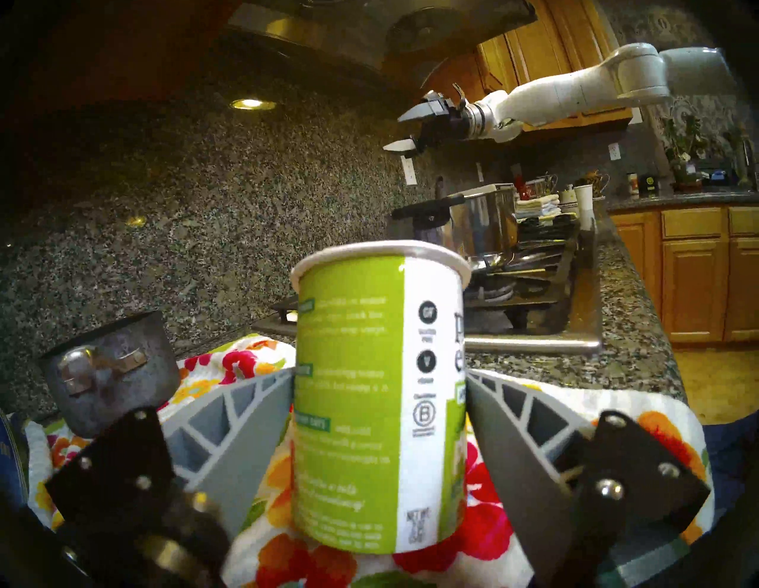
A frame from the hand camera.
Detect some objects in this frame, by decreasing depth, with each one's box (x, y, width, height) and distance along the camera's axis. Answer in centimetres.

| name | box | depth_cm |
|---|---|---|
| wooden cabinet | [422, 0, 210, 131] | 130.4 |
| wooden cabinet | [612, 212, 50, 105] | 126.5 |
| white cup | [574, 185, 19, 26] | 117.2 |
| folded towel stack | [515, 194, 46, 25] | 115.8 |
| range hood | [228, 0, 308, 93] | 76.4 |
| stainless steel pot | [388, 184, 130, 86] | 36.8 |
| gas stove | [253, 214, 349, 140] | 25.6 |
| floral cloth towel | [223, 378, 491, 210] | 9.2 |

